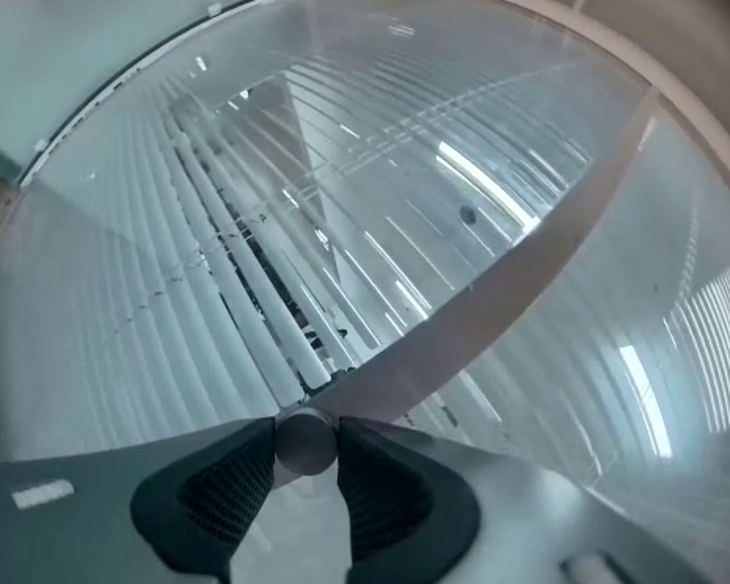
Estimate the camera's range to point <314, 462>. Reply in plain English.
The camera is 3.9 inches from point <314, 462>.

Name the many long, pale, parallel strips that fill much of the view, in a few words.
blind slats

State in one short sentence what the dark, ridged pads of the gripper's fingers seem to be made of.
They seem to be made of black rubber or soft plastic.

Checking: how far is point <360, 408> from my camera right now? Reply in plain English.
Close to 4.0 inches.

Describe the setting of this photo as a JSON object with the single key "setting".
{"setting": "indoors"}

